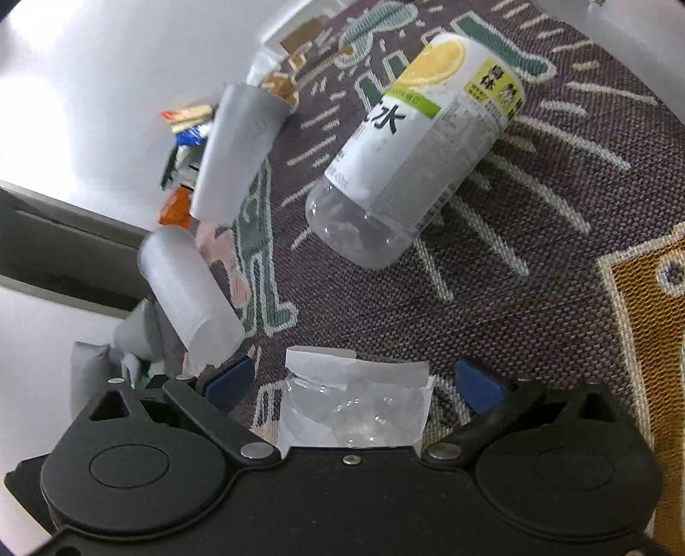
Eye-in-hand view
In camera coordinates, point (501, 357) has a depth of 0.137 m.
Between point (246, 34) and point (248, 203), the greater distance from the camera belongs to point (246, 34).
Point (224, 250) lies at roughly 0.343 m from the camera.
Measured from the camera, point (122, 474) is 0.039 m away.
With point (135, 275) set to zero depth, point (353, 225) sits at -2.462 m.
